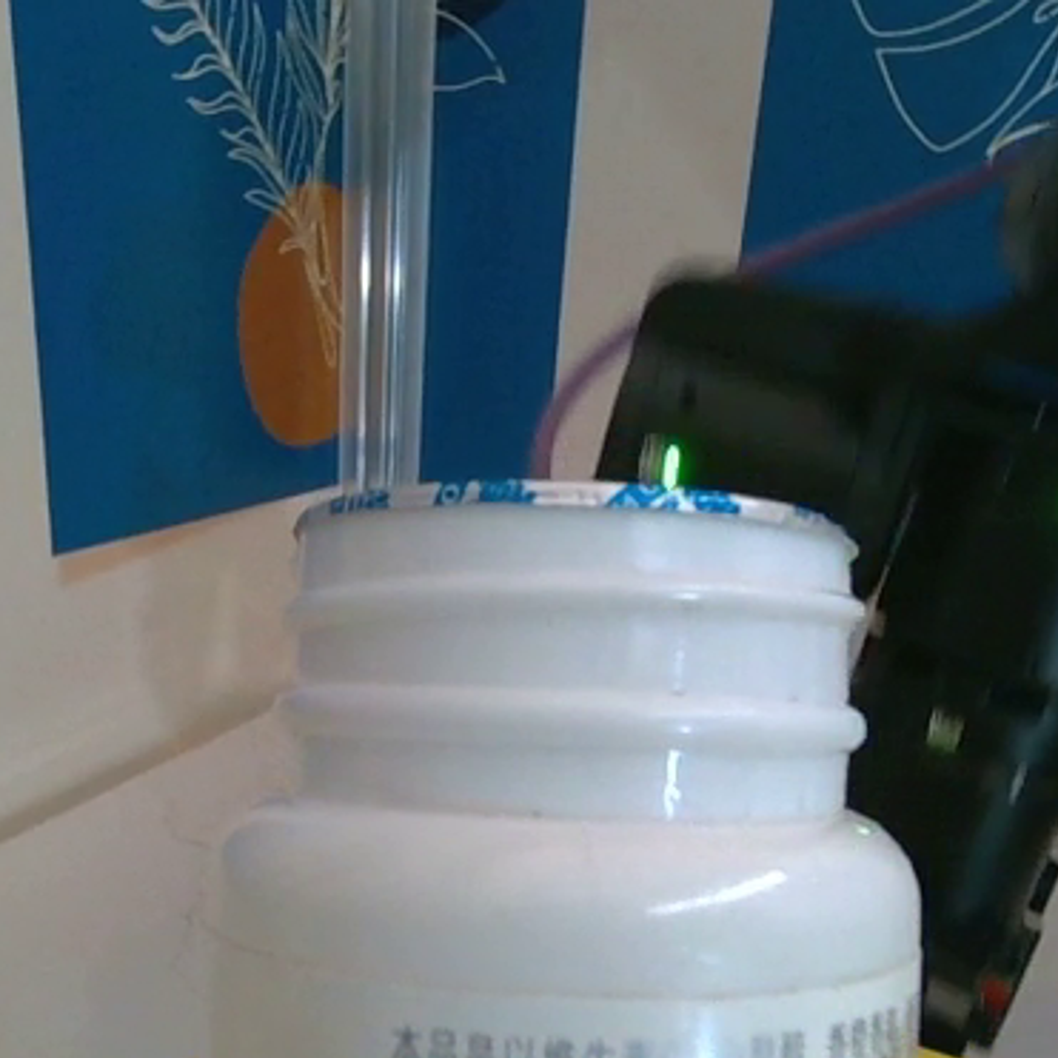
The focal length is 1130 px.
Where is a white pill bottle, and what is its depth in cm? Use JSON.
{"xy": [560, 1048], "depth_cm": 5.0}
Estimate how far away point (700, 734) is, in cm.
5.4
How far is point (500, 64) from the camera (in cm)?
68.3
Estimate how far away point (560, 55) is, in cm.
66.6
